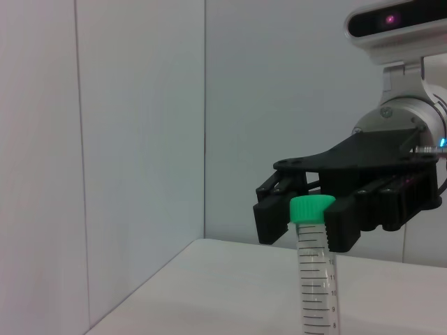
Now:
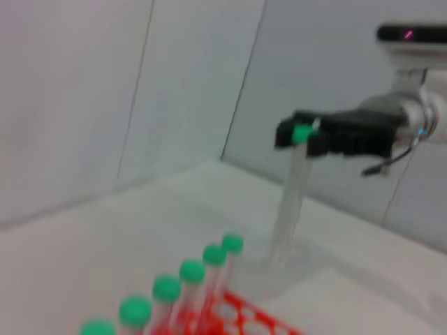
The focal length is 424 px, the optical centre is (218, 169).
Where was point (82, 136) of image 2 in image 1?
[22, 264]
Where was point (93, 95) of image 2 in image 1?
[24, 207]
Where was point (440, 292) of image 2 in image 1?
out of view
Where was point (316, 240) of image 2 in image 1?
[345, 297]
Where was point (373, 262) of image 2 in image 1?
[419, 306]
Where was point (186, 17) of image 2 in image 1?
[122, 82]
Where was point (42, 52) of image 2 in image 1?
out of view
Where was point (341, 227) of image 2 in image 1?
[363, 271]
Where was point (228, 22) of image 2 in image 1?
[171, 78]
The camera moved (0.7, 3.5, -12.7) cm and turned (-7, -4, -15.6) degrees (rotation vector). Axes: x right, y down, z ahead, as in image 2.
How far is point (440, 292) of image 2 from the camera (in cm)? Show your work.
Same point in image 1: out of view, so can't triangulate
Depth ≈ 71.1 cm
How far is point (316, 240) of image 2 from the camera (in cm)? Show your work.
Same point in image 1: (345, 297)
Lens distortion: small
Corrected for the turn = (345, 297) rotated by (7, 4, 15.6) degrees = (341, 277)
Parallax in y = 277 - 240 = 37 px
Pixels from centre = 277 - 169 = 108 px
Depth = (focal length * move down - pixels from centre * move ahead) / parallax = (424 * 3.5 - 108 * (-12.7)) / 37 = (1484 - (-1371.6)) / 37 = 2855.6 / 37 = 77.2 cm
